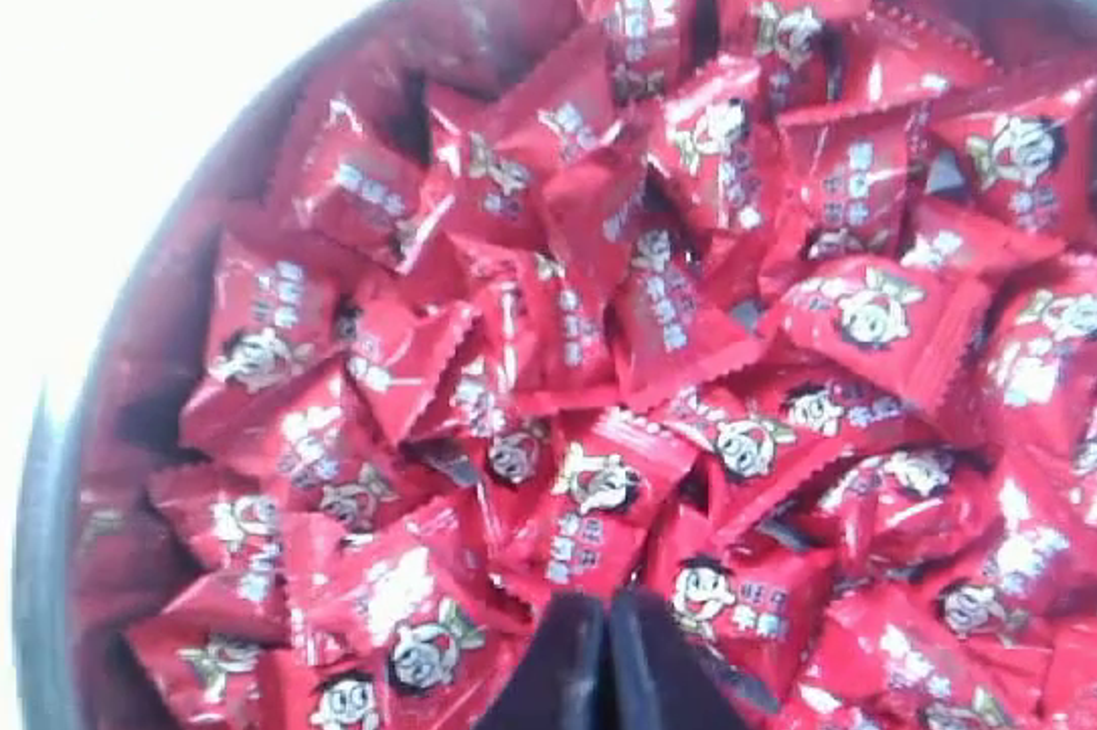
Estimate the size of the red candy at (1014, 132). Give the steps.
Physical size ≈ 2.8 cm
Edge pixels: (1010, 224), (1018, 72)
Apparent size = √((1018 − 1010)² + (224 − 72)²) = 152 px
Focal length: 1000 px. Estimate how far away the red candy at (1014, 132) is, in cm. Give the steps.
Depth = focal length × physical size / apparent size = 1000 × 2.8 / 152 = 18.4 cm
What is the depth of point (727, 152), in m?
0.194
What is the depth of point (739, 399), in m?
0.198
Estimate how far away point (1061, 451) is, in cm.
17.9
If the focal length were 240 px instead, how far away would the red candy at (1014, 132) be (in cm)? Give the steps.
Depth = focal length × physical size / apparent size = 240 × 2.8 / 152 = 4.4 cm
